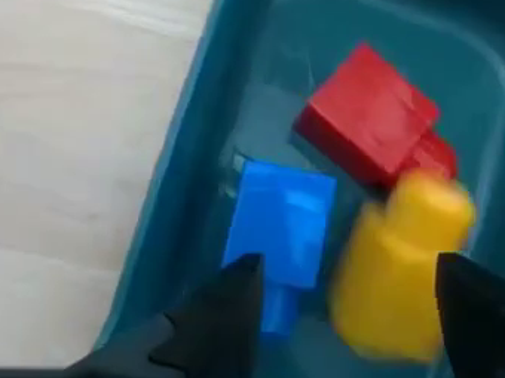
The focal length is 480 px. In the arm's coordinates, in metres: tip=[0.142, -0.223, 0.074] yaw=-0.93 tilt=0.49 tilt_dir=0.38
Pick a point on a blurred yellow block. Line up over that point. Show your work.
Blurred yellow block: pixel (398, 267)
Going straight down, the gripper lands at: (317, 261)
Error right in the picture ≈ 0.025 m
Error up in the picture ≈ -0.001 m
Picture right, in the arm's axes = (cos(yaw), sin(yaw)) = (cos(-0.93), sin(-0.93)) = (0.598, -0.802)
Picture up, in the arm's axes = (-sin(yaw), cos(yaw)) = (0.802, 0.598)
Move = error right × picture right + error up × picture up = 0.025 × (0.598, -0.802) + (-0.001) × (0.802, 0.598) = (0.014, -0.021) m
Target = tip + move = (0.142, -0.223) + (0.014, -0.021) = (0.156, -0.244) m
Length of the move = √(0.014² + (-0.021)²) = 0.025 m
Lined up already (within 0.02 m)? 0.025 ≥ 0.02, so no
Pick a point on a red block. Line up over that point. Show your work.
Red block: pixel (367, 111)
Going straight down, the gripper lands at: (317, 261)
Error right in the picture ≈ 0.018 m
Error up in the picture ≈ 0.050 m
Picture right, in the arm's axes = (cos(yaw), sin(yaw)) = (cos(-0.93), sin(-0.93)) = (0.598, -0.802)
Picture up, in the arm's axes = (-sin(yaw), cos(yaw)) = (0.802, 0.598)
Move = error right × picture right + error up × picture up = 0.018 × (0.598, -0.802) + 0.050 × (0.802, 0.598) = (0.051, 0.015) m
Target = tip + move = (0.142, -0.223) + (0.051, 0.015) = (0.193, -0.208) m
Length of the move = √(0.051² + 0.015²) = 0.053 m
Lined up already (within 0.02 m)? 0.053 ≥ 0.02, so no
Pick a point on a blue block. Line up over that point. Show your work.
Blue block: pixel (279, 221)
Going straight down, the gripper lands at: (317, 261)
Error right in the picture ≈ -0.012 m
Error up in the picture ≈ 0.013 m
Picture right, in the arm's axes = (cos(yaw), sin(yaw)) = (cos(-0.93), sin(-0.93)) = (0.598, -0.802)
Picture up, in the arm's axes = (-sin(yaw), cos(yaw)) = (0.802, 0.598)
Move = error right × picture right + error up × picture up = -0.012 × (0.598, -0.802) + 0.013 × (0.802, 0.598) = (0.003, 0.017) m
Target = tip + move = (0.142, -0.223) + (0.003, 0.017) = (0.145, -0.206) m
Length of the move = √(0.003² + 0.017²) = 0.017 m
Lined up already (within 0.02 m)? 0.017 < 0.02, so yes
